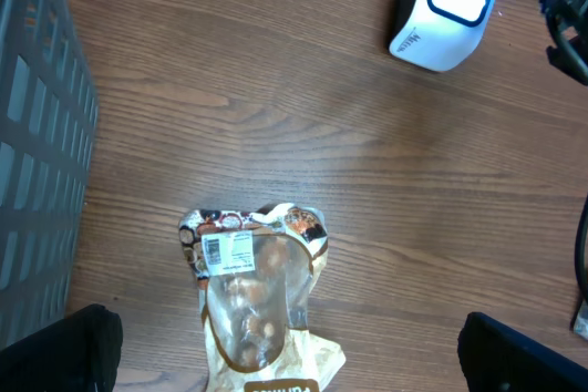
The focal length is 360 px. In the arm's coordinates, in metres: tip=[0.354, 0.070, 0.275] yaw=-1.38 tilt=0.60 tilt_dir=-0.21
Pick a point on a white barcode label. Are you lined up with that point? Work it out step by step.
White barcode label: pixel (227, 247)
Where the gripper would land if lowered straight down: (216, 259)
Offset right in the picture ≈ 0.009 m
Offset up in the picture ≈ 0.011 m
Picture right, in the arm's axes = (cos(yaw), sin(yaw)) = (cos(-1.38), sin(-1.38)) = (0.190, -0.982)
Picture up, in the arm's axes = (-sin(yaw), cos(yaw)) = (0.982, 0.190)
Move = offset right × picture right + offset up × picture up = 0.009 × (0.190, -0.982) + 0.011 × (0.982, 0.190) = (0.013, -0.007) m
New position = tip + move = (0.354, 0.070) + (0.013, -0.007) = (0.367, 0.063) m
Length of the move = √(0.013² + (-0.007)²) = 0.015 m
Lined up (within 0.02 m)? 0.015 < 0.02, so yes
